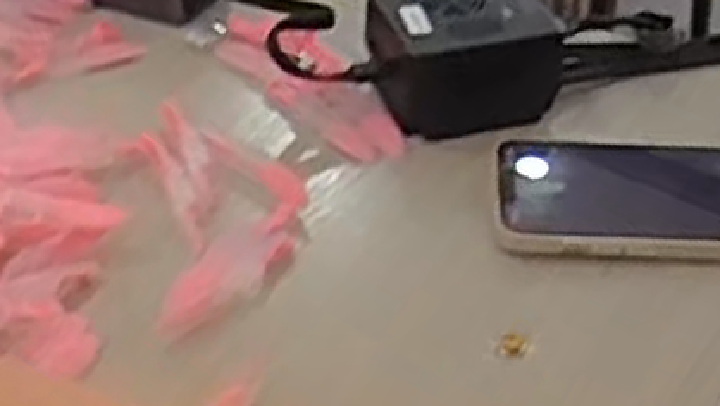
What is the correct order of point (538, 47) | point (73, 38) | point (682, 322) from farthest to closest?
1. point (73, 38)
2. point (538, 47)
3. point (682, 322)

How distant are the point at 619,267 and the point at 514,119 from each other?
0.108m

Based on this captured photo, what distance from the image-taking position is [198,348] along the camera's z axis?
490 mm

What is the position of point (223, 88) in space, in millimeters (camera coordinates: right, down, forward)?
(-67, -56, 625)

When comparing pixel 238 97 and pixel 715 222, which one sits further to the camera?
pixel 238 97

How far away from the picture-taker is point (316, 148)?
58.6 centimetres

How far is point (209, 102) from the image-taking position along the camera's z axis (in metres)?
0.611

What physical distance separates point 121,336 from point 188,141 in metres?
0.119

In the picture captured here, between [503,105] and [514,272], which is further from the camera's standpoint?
[503,105]

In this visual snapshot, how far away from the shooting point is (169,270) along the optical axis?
52.0cm

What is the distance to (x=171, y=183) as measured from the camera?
55.8cm

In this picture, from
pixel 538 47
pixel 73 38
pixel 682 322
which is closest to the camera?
pixel 682 322

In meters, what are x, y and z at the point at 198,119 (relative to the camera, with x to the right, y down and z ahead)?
(-0.076, -0.039, 0.596)

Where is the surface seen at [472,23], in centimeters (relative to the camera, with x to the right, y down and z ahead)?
(5.2, -8.3, 59.0)

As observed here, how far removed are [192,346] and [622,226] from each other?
18.6 centimetres

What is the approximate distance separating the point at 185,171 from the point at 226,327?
0.097 meters

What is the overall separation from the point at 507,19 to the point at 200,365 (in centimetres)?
22.3

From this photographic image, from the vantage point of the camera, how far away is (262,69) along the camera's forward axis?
0.639m

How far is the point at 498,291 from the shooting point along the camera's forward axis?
20.61 inches

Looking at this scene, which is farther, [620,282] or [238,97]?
[238,97]

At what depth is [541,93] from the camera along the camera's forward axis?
606mm

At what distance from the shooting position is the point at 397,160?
58.5 cm

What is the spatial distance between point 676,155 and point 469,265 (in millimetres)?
118
